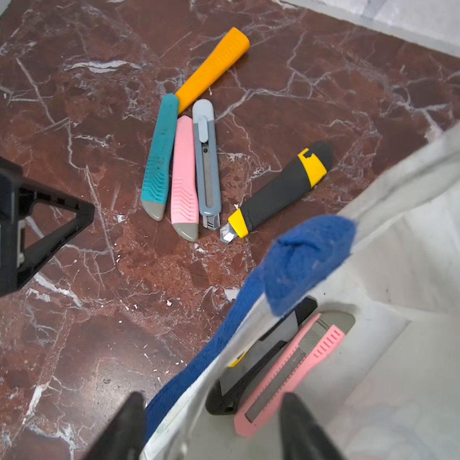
Operator: If the jaws kept going straight ahead, would they pass within 3 cm of the pink knife at (185, 208)? Write 1 for yes and 0 for no.
Robot: 0
Operator: How far forward until the jaws are level with the pink knife at (185, 208)?
Robot: ~25.9 cm
